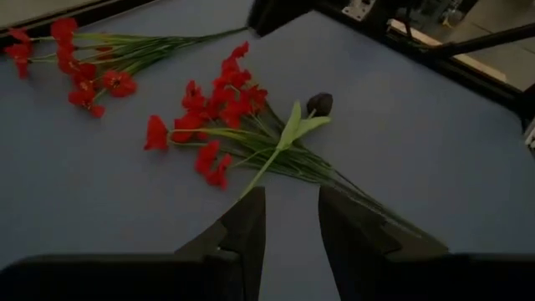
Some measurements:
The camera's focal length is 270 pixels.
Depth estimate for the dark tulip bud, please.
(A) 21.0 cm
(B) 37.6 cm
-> (B)
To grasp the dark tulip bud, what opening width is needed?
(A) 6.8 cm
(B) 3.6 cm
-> (B)
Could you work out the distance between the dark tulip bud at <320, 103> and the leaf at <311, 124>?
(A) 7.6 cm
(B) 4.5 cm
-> (B)
